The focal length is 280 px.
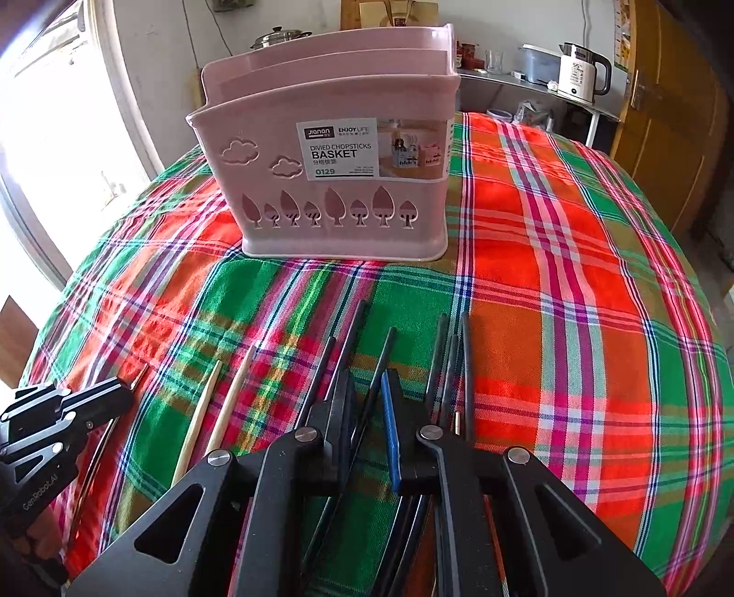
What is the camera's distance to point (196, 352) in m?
0.144

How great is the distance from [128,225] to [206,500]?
37.5cm

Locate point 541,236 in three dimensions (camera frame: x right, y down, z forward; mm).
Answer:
(130, -52, 174)

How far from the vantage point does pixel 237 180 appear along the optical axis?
0.472 ft

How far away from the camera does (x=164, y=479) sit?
100 millimetres

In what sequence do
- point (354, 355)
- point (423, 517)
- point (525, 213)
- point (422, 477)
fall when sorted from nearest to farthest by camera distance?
point (422, 477)
point (423, 517)
point (354, 355)
point (525, 213)

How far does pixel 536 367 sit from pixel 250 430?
14.3 centimetres

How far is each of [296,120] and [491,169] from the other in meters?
0.208

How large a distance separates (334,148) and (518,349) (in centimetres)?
13.6

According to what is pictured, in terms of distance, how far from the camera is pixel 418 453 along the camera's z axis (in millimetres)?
71

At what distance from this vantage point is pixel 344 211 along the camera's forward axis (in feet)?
0.512

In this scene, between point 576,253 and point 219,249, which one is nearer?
point 576,253

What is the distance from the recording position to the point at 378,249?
0.172 meters

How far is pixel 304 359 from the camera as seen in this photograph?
13.7 cm

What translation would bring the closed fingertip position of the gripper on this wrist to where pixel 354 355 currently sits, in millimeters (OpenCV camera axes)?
(-6, -14, 8)

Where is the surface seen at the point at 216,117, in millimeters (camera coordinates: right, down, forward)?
(-77, -99, 107)

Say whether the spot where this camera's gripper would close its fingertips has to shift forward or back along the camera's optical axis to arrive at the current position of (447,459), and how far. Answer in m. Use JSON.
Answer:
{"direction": "back", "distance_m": 0.065}

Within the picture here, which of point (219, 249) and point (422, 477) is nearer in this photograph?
point (422, 477)

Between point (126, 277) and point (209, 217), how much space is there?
0.334 feet

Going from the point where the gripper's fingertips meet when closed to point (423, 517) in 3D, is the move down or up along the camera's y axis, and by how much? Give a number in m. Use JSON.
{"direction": "down", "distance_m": 0.048}

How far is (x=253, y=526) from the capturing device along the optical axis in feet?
0.135

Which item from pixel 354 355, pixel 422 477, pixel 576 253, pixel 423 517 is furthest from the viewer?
pixel 576 253

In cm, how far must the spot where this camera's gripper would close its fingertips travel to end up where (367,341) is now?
2.3

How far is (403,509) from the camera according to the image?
0.093 m

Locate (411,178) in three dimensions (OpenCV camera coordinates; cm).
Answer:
(2.4, -6.6, 13.1)

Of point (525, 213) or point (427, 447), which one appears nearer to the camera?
point (427, 447)

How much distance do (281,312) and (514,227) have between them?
0.171 meters
